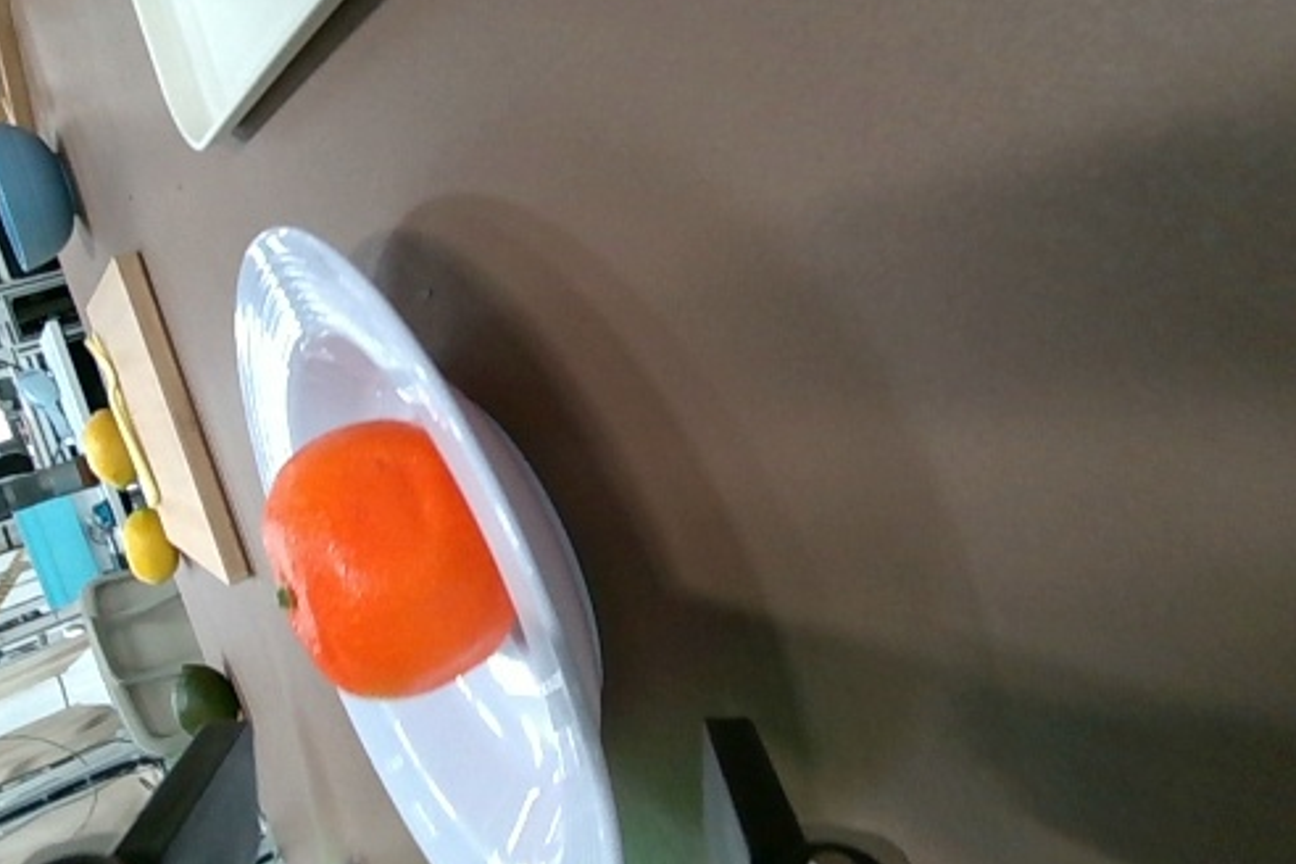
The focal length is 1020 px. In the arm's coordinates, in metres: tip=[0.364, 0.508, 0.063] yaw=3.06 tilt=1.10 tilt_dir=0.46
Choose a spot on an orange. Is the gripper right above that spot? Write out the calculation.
Orange: pixel (396, 601)
Where the gripper would land: (766, 606)
Gap right in the picture ≈ -0.072 m
Gap up in the picture ≈ -0.037 m
Picture right, in the arm's axes = (cos(yaw), sin(yaw)) = (cos(3.06), sin(3.06)) = (-0.997, 0.082)
Picture up, in the arm's axes = (-sin(yaw), cos(yaw)) = (-0.082, -0.997)
Move = gap right * picture right + gap up * picture up = -0.072 * (-0.997, 0.082) + (-0.037) * (-0.082, -0.997) = (0.075, 0.031) m
Target = tip + move = (0.364, 0.508) + (0.075, 0.031) = (0.439, 0.539) m
Distance to move = sqrt(0.075^2 + 0.031^2) = 0.081 m
Lined up (within 0.02 m)? 0.081 >= 0.02, so no
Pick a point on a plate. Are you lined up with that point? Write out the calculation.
Plate: pixel (491, 762)
Where the gripper would land: (766, 606)
Gap right in the picture ≈ -0.080 m
Gap up in the picture ≈ -0.128 m
Picture right, in the arm's axes = (cos(yaw), sin(yaw)) = (cos(3.06), sin(3.06)) = (-0.997, 0.082)
Picture up, in the arm's axes = (-sin(yaw), cos(yaw)) = (-0.082, -0.997)
Move = gap right * picture right + gap up * picture up = -0.080 * (-0.997, 0.082) + (-0.128) * (-0.082, -0.997) = (0.090, 0.121) m
Target = tip + move = (0.364, 0.508) + (0.090, 0.121) = (0.454, 0.629) m
Distance to move = sqrt(0.090^2 + 0.121^2) = 0.151 m
Lined up (within 0.02 m)? 0.151 >= 0.02, so no
